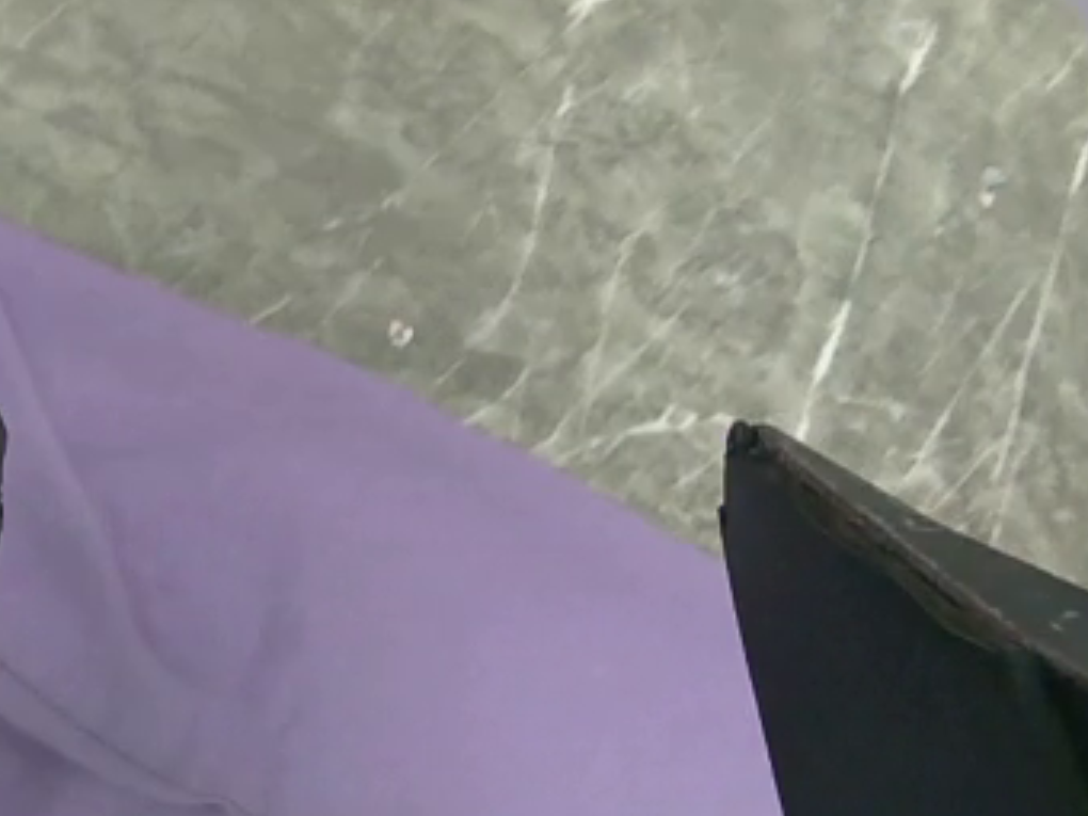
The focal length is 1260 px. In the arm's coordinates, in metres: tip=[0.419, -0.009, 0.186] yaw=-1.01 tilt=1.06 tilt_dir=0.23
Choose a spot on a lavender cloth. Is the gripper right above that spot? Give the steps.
Lavender cloth: at (353, 750)
Spot straight below the gripper: (19, 421)
Error right in the picture ≈ 0.092 m
Error up in the picture ≈ -0.087 m
Picture right, in the arm's axes = (cos(yaw), sin(yaw)) = (cos(-1.01), sin(-1.01)) = (0.532, -0.847)
Picture up, in the arm's axes = (-sin(yaw), cos(yaw)) = (0.847, 0.532)
Move = error right * picture right + error up * picture up = 0.092 * (0.532, -0.847) + (-0.087) * (0.847, 0.532) = (-0.025, -0.124) m
Target = tip + move = (0.419, -0.009) + (-0.025, -0.124) = (0.394, -0.133) m
Distance to move = sqrt((-0.025)^2 + (-0.124)^2) = 0.126 m
Lined up (within 0.02 m)? 0.126 >= 0.02, so no
